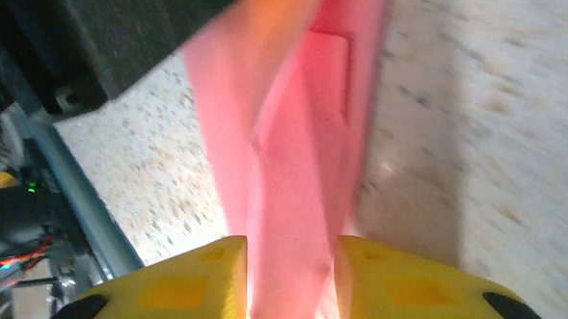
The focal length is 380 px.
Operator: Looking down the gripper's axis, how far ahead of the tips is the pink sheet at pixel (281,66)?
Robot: Roughly 3.3 centimeters.
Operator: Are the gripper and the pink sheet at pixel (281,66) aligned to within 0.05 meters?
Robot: Yes.
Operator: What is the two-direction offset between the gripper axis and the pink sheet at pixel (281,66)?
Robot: 0.3 centimeters left; 3.7 centimeters up.
